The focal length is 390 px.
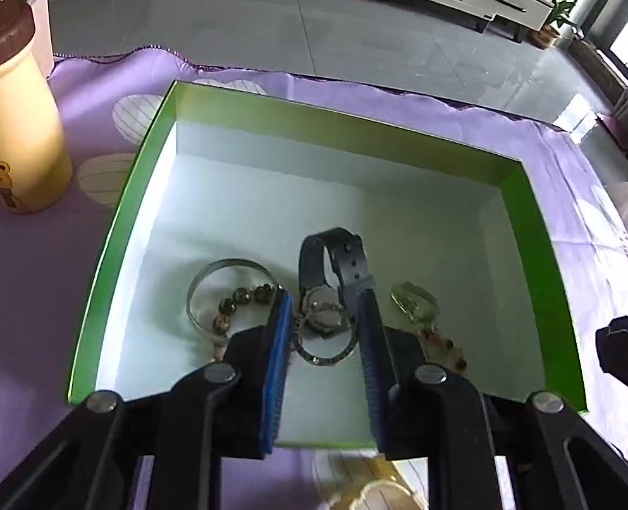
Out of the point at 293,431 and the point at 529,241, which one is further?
the point at 529,241

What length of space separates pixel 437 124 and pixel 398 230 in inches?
6.75

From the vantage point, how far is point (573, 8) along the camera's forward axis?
5.841ft

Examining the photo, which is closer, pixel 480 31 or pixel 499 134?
pixel 499 134

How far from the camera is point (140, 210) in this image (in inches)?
8.49

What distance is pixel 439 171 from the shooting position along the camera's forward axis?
0.293 meters

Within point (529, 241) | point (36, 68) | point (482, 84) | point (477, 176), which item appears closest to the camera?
point (36, 68)

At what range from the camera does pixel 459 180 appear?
299 mm

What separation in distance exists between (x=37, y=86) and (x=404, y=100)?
0.366m

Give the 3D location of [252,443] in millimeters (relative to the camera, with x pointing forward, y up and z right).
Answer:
(71, -39, -12)

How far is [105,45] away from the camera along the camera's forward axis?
3.185ft

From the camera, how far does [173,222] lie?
0.259m

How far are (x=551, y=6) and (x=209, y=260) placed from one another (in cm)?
234.9

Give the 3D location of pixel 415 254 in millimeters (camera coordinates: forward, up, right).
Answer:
(298, 0, 79)

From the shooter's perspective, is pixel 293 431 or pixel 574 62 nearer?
pixel 293 431

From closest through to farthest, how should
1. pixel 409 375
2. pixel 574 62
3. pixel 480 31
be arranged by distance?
pixel 409 375 → pixel 480 31 → pixel 574 62

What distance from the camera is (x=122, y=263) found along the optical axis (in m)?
0.197

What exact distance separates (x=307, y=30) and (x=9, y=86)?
4.347 ft

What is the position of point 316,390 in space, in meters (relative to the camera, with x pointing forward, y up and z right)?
(0.230, -0.084, 0.001)

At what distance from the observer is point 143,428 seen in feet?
0.240

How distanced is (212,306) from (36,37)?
286 millimetres

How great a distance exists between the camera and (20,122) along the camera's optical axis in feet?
0.572

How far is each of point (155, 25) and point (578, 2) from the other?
258.8 cm
